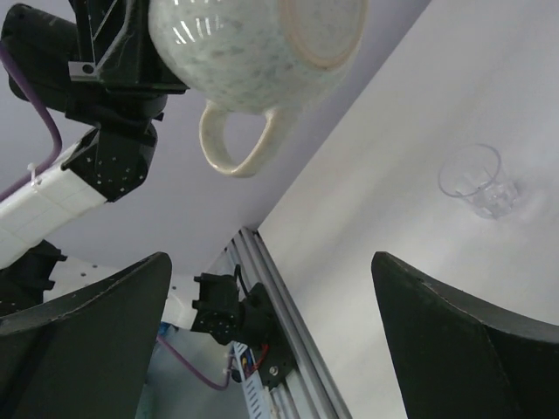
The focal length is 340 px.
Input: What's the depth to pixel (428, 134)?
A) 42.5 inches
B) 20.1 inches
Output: B)
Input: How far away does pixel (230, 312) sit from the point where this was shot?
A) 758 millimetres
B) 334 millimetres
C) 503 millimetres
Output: C)
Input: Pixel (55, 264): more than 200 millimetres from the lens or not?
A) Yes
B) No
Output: A)
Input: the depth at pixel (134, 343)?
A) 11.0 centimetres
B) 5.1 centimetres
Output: A)
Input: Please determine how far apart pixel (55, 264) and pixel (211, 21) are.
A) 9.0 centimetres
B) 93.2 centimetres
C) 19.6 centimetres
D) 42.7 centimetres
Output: D)
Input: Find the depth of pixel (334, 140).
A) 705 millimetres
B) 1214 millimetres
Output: A)
